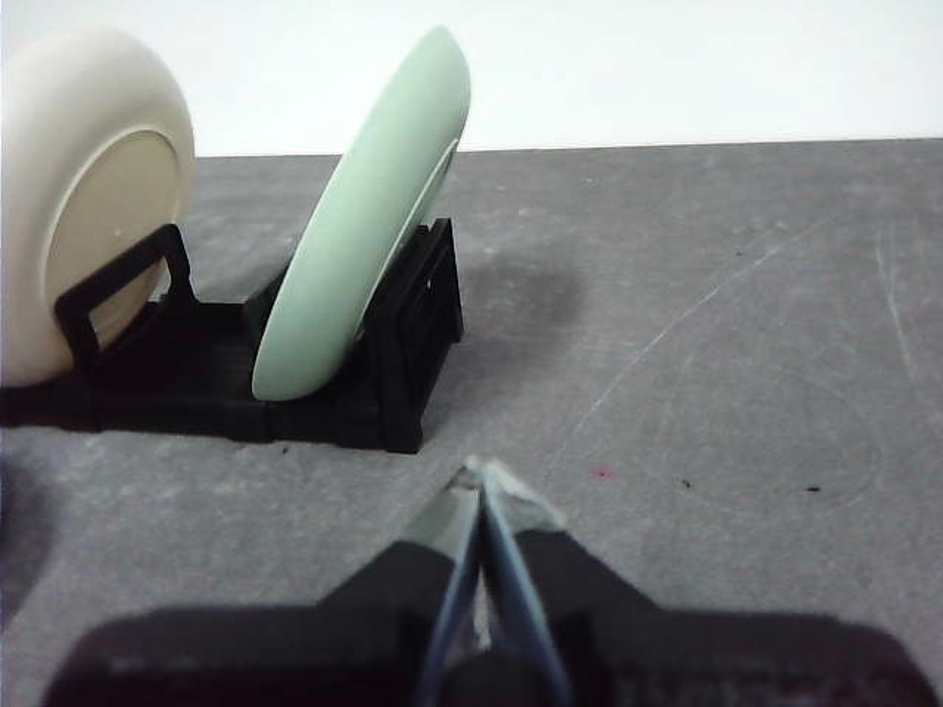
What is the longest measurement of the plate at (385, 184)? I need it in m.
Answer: 0.18
